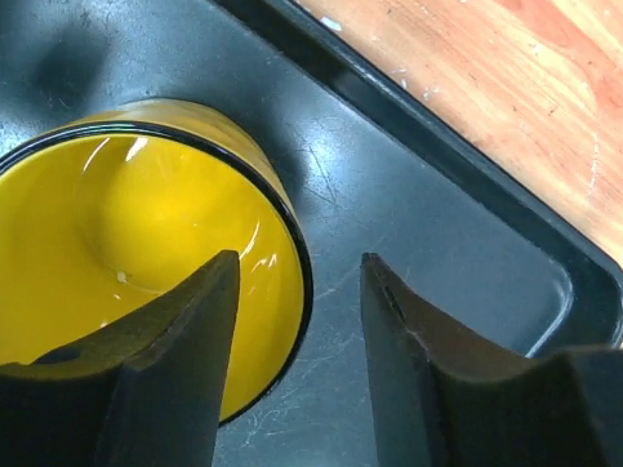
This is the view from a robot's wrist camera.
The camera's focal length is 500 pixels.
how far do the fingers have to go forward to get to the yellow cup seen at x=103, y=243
approx. 1.2 inches
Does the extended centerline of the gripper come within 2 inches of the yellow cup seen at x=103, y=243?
no
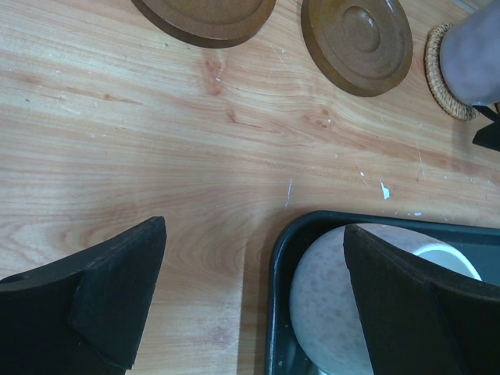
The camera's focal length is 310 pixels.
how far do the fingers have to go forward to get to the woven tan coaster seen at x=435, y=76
approx. 7.5 inches
